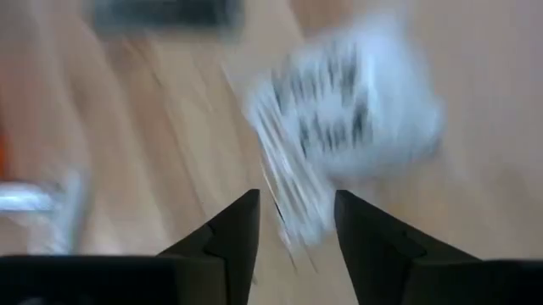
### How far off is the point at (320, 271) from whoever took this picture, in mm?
138 millimeters.

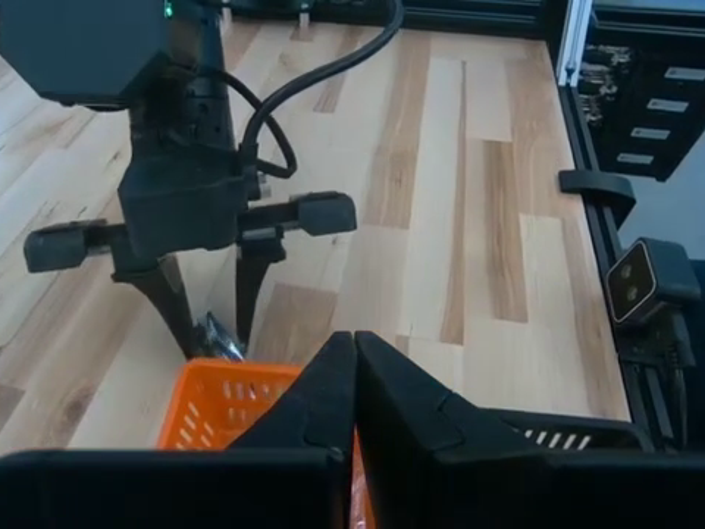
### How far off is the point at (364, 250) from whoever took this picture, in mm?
376 millimeters.

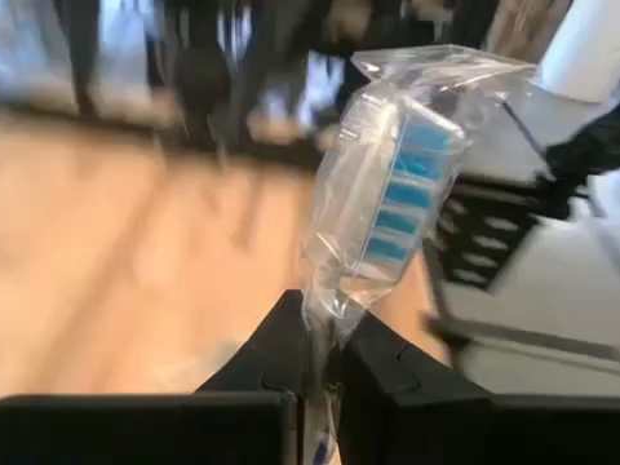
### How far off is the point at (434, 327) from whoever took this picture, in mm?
493 millimeters.

